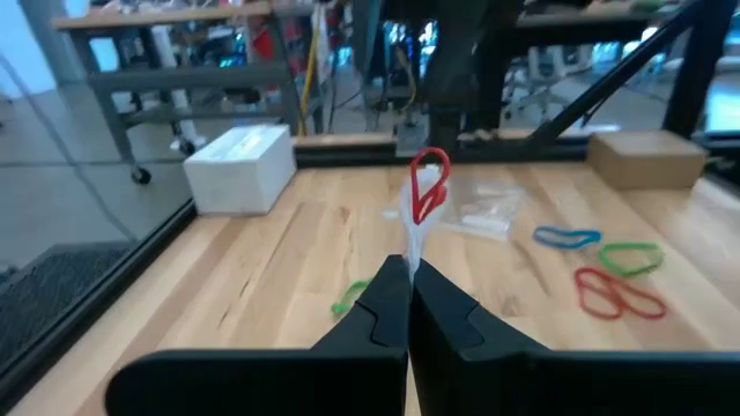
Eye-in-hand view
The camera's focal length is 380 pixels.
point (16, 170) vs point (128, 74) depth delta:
28 inches
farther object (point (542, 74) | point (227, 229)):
point (542, 74)
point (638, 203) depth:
19 inches
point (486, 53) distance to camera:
37 inches
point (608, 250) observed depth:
16 inches
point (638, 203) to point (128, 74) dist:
106 inches
